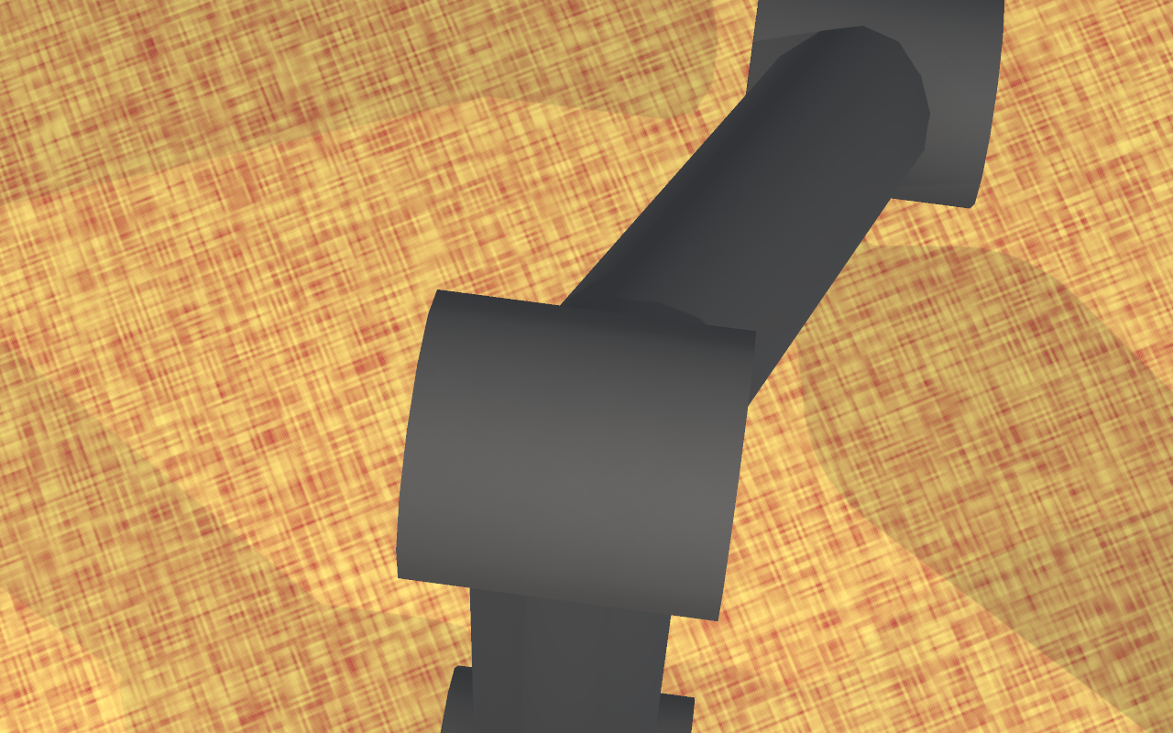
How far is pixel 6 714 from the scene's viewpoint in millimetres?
1028

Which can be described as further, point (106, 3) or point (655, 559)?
point (106, 3)

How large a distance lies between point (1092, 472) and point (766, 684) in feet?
0.46

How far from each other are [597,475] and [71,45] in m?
0.51

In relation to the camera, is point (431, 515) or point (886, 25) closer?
point (431, 515)

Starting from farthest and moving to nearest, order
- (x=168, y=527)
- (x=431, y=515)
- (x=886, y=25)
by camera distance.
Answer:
(x=168, y=527) → (x=886, y=25) → (x=431, y=515)

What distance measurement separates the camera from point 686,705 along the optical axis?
89.8 centimetres

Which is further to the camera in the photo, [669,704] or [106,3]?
[106,3]

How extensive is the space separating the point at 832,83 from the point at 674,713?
0.20 metres

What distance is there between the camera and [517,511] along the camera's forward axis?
0.66 meters

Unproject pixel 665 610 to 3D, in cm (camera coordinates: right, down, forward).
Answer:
(1.8, 5.6, 67.5)

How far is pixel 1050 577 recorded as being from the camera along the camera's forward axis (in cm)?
104.1

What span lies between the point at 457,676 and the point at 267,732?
0.490 feet

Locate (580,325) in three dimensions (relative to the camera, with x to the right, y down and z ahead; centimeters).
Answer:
(-0.1, -0.9, 67.1)

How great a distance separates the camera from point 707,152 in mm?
803

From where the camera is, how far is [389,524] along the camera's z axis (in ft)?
3.43

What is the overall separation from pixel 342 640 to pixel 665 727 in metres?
0.18

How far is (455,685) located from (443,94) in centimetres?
27.9

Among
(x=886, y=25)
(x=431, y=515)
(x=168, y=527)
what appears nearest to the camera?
(x=431, y=515)

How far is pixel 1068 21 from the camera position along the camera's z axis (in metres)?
1.10

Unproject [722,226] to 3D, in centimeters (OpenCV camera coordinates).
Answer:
(3.4, -3.5, 74.9)

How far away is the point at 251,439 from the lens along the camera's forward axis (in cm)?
105.5

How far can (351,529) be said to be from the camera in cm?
104.6
